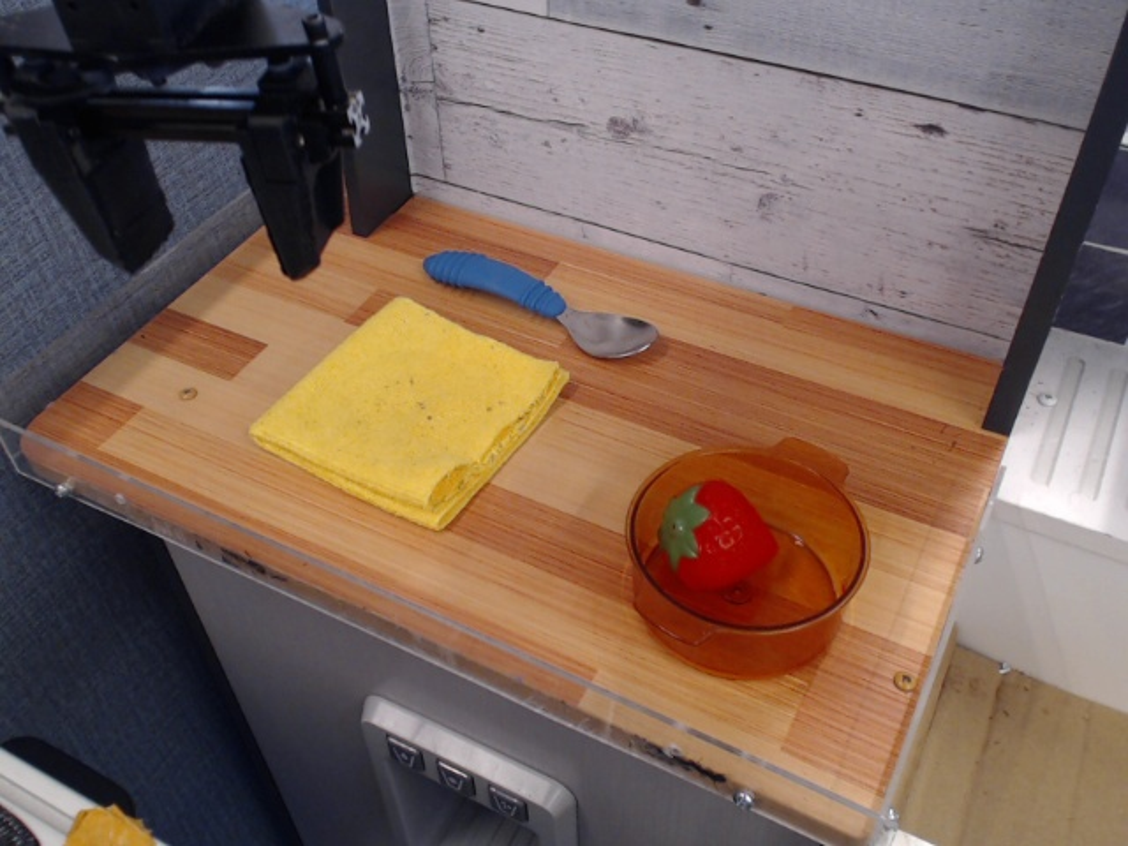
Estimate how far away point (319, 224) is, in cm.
29.4
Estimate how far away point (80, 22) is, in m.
0.247
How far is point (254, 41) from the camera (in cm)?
24.8
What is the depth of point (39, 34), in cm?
26.4
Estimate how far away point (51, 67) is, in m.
0.275
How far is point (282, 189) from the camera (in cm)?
26.7
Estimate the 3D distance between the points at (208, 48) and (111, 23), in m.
0.022
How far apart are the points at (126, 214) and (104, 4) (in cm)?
6.8
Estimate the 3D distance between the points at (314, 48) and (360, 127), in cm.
2.5
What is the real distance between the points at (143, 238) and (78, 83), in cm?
4.5
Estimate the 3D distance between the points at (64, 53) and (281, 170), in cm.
5.6
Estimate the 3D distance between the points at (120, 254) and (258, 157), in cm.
6.3
